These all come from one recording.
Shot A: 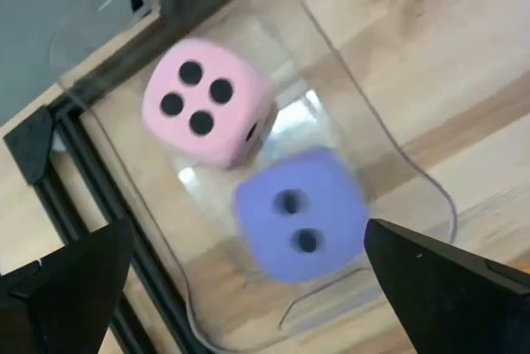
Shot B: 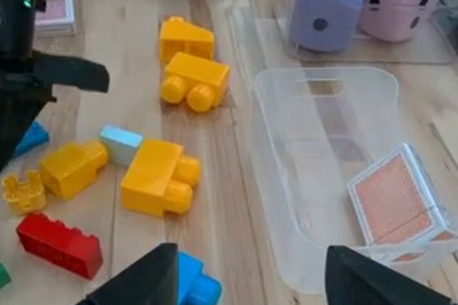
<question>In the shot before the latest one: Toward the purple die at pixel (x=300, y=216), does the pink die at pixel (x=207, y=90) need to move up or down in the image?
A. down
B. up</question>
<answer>A.</answer>
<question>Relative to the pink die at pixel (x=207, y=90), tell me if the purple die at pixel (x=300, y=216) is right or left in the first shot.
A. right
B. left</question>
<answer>A.</answer>
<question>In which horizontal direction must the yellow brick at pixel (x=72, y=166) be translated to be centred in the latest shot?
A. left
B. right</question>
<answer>B.</answer>
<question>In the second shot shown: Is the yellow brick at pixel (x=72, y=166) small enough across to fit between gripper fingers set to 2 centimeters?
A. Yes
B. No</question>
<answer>B.</answer>
